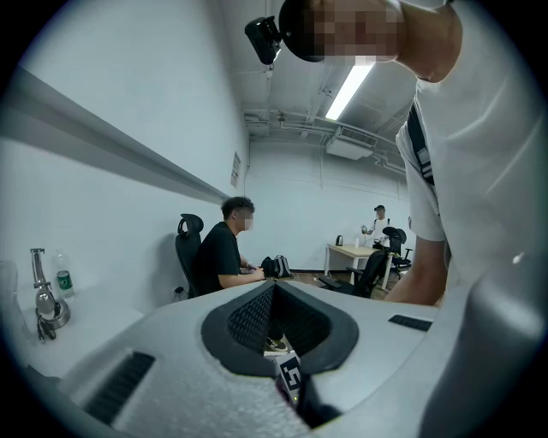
The spot at pixel x=174, y=276 has a depth from the camera of 3.0 ft.
Relative to the camera, the spot at pixel x=235, y=138 sits at a depth of 5.5 ft.
Measured point to point, the spot at pixel x=273, y=156 and the spot at pixel x=256, y=207 are 3.8 ft apart.
Along the camera's viewing axis, the spot at pixel x=273, y=156 is 8.5 ft out.
